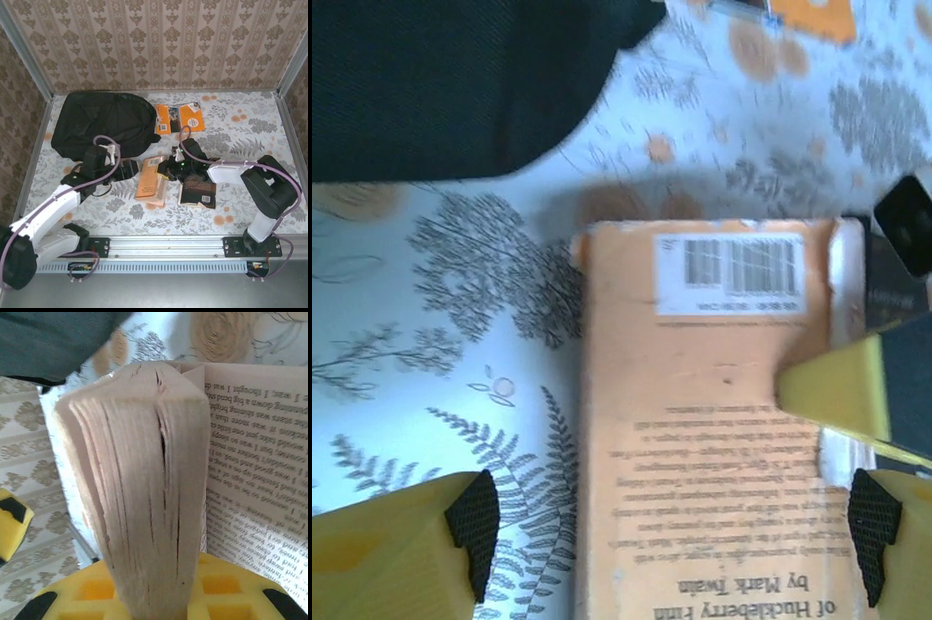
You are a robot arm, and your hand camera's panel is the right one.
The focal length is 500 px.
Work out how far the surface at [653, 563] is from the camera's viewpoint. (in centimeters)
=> About 17.0 centimeters.
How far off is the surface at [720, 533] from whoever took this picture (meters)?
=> About 0.172 meters.
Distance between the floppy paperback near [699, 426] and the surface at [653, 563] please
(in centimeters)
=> About 4.8 centimeters.
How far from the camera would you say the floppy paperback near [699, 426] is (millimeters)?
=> About 179 millimeters.
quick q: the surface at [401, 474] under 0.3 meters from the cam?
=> Yes.
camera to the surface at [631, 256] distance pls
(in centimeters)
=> About 18.9 centimeters.
